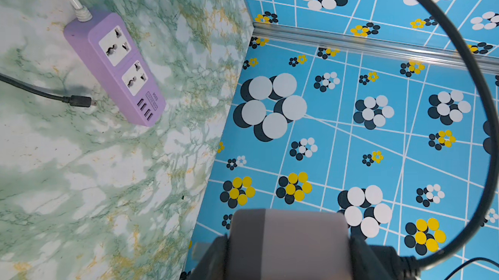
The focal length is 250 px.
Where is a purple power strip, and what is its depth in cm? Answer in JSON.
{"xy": [99, 39], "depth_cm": 27.5}
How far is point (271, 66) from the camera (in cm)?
85.9
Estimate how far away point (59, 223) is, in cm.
30.0
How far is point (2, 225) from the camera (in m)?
0.245
